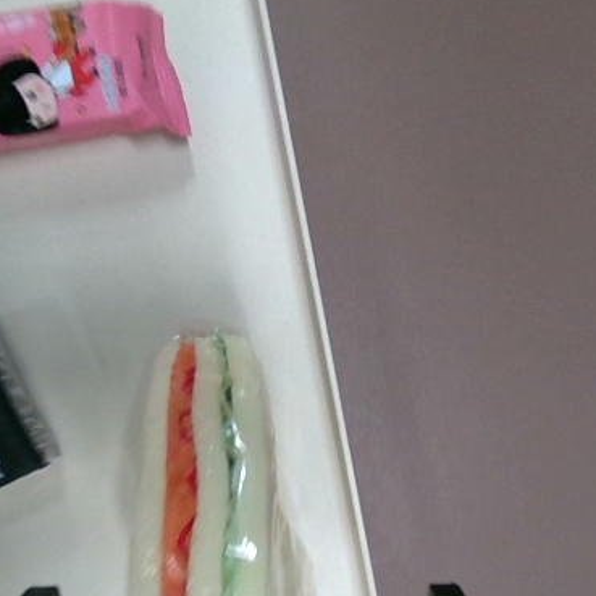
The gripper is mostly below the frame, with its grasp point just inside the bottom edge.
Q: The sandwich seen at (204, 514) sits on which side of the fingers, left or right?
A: Left
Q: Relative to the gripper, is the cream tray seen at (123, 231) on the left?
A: Yes
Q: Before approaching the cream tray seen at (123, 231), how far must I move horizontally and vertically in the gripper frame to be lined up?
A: 69 mm to the left; 103 mm up
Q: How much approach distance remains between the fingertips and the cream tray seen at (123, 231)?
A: 150 mm
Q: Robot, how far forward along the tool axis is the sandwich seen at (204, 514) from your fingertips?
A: 86 mm
